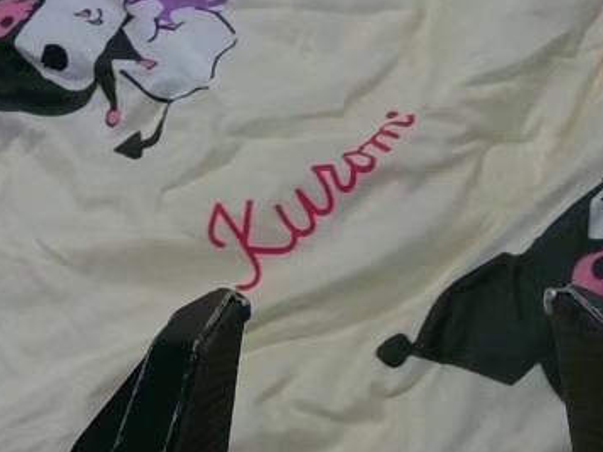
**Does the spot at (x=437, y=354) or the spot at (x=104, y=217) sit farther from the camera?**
the spot at (x=104, y=217)

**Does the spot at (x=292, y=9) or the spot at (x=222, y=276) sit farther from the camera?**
the spot at (x=292, y=9)

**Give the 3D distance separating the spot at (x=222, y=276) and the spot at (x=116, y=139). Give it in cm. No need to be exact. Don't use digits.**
eleven centimetres

